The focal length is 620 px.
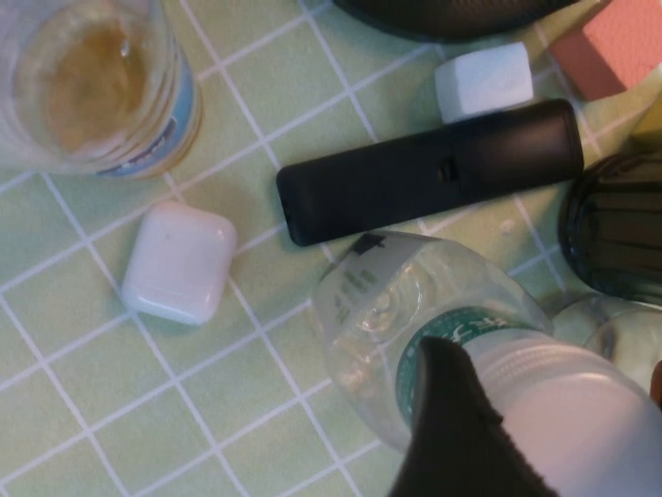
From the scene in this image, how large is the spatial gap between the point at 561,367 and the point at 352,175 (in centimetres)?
19.2

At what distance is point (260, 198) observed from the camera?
0.303 metres

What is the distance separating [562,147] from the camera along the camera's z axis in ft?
0.986

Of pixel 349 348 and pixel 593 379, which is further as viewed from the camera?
pixel 349 348

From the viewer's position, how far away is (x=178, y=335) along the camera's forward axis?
305 millimetres

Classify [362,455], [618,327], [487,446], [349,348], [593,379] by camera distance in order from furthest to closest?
[362,455]
[618,327]
[349,348]
[593,379]
[487,446]

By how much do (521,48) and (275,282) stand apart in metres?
0.154

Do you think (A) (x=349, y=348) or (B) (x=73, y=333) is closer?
(A) (x=349, y=348)

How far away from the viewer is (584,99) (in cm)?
31.3

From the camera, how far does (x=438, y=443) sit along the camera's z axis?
0.249ft

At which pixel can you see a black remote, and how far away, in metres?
(434, 171), 0.295 metres

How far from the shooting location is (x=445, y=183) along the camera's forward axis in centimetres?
29.6

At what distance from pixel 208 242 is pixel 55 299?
8.1 cm

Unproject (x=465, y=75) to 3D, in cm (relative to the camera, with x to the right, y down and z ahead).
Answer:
(6.0, -7.9, 27.2)

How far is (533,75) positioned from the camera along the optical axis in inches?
12.20

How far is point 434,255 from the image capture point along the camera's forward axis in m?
0.187

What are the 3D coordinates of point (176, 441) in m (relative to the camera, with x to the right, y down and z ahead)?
(-0.074, 0.091, 0.309)

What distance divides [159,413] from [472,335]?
209 millimetres
